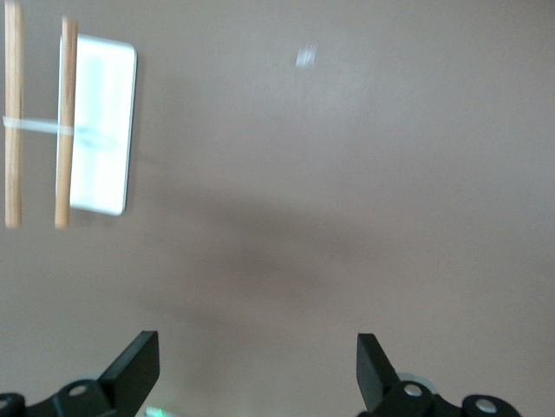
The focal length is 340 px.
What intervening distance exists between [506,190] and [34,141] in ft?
2.294

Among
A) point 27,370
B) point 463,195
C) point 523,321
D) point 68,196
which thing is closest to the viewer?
point 68,196

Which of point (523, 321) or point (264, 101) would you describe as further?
point (523, 321)

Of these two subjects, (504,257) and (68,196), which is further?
(504,257)

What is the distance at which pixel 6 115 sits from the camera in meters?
0.361

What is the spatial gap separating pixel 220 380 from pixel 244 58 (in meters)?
0.515

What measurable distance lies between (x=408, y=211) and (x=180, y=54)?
39.5 centimetres

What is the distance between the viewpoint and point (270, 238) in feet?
1.689

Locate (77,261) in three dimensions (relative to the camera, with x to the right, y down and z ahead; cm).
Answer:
(-32.8, 7.9, 54.0)

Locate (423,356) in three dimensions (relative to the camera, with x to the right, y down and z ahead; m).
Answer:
(0.234, 0.235, 0.544)

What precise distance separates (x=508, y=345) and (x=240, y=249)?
454 mm

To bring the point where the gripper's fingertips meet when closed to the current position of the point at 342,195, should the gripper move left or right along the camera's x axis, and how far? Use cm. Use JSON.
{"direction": "right", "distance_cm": 10.2}

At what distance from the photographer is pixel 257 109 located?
47.5 centimetres

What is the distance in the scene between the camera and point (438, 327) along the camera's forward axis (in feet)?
1.746

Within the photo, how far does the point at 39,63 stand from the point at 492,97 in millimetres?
636

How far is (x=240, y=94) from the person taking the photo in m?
0.472

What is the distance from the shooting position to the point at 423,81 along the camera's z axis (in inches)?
17.92

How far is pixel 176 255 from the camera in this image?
529mm

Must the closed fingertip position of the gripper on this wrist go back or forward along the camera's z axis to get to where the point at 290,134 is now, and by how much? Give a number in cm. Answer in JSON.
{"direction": "forward", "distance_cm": 31.6}

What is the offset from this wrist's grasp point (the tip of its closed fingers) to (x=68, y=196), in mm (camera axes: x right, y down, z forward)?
(-252, -81, 248)

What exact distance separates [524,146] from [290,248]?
0.362 metres

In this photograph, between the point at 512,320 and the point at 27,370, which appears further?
the point at 27,370

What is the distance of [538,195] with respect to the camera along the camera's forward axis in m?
0.480

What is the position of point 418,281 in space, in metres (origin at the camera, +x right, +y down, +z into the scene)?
(0.214, 0.107, 0.518)

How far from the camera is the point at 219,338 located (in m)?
0.557

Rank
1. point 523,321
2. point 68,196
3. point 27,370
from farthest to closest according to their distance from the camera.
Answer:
point 27,370
point 523,321
point 68,196

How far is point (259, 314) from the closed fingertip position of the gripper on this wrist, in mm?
394
